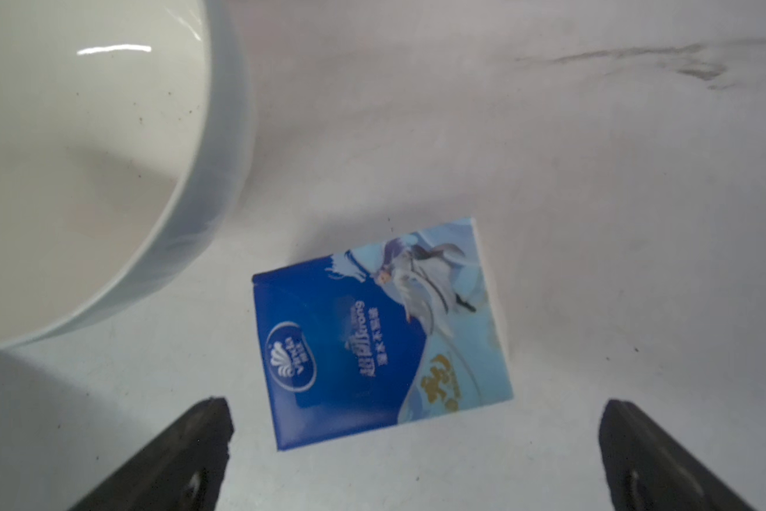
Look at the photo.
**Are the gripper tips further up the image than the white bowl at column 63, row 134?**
Nope.

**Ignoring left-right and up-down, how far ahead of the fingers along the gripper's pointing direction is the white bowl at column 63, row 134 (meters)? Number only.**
0.084

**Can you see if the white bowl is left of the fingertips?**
Yep.

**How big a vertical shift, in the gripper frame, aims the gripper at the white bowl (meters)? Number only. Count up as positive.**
+0.041

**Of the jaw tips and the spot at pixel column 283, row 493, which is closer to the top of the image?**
The jaw tips.

